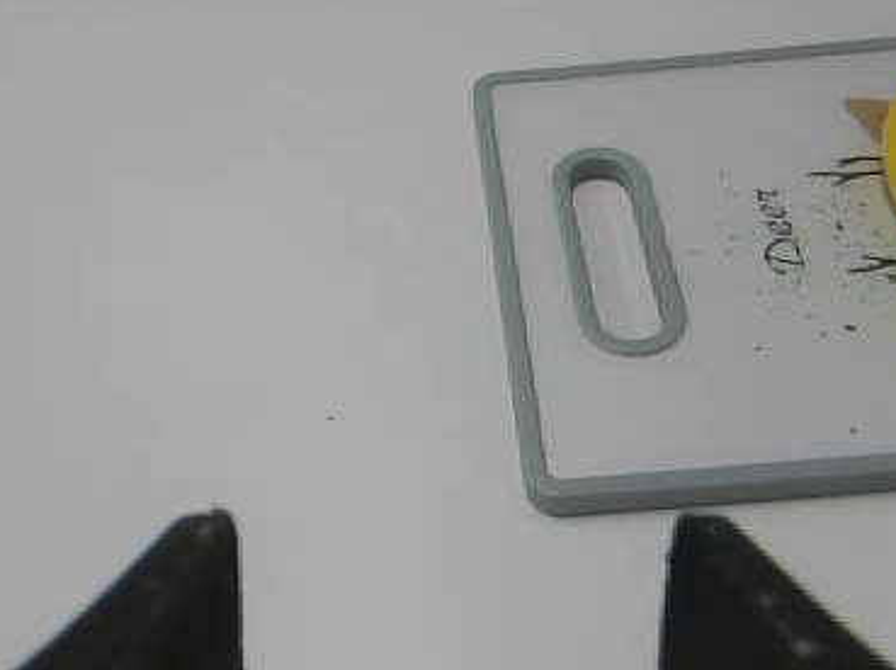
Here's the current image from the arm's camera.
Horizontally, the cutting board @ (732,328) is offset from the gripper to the right.
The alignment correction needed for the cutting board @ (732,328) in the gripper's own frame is 10.7 cm to the right and 9.6 cm down.
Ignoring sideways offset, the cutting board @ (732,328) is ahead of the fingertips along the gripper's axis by 30.6 cm.
